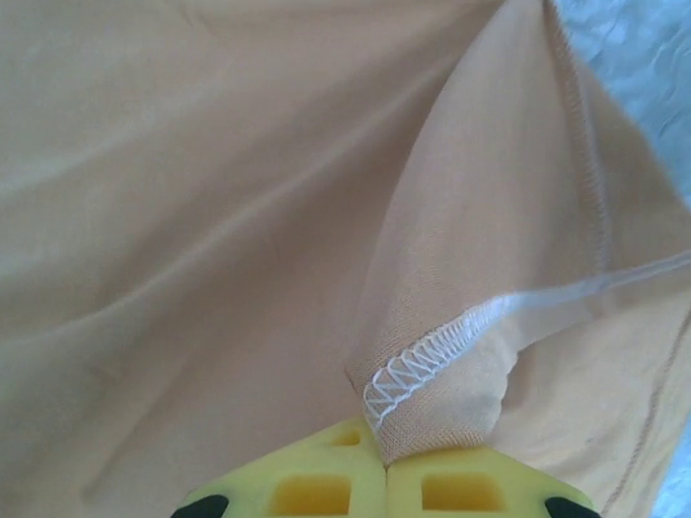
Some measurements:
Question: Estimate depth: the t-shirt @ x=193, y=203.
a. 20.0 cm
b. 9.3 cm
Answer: a

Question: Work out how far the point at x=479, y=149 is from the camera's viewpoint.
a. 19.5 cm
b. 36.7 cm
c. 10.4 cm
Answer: a

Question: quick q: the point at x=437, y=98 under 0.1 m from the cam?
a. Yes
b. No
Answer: b

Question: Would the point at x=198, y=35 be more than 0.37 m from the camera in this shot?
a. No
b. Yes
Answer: a

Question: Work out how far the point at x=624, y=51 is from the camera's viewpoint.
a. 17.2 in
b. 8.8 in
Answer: b

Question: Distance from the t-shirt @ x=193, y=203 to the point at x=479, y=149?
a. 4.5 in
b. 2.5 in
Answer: a

